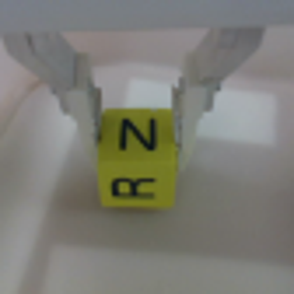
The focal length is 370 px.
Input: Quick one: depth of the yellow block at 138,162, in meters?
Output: Somewhere near 0.170 meters.
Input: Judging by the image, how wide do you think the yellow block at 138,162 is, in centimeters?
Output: My estimate is 3.6 centimeters.
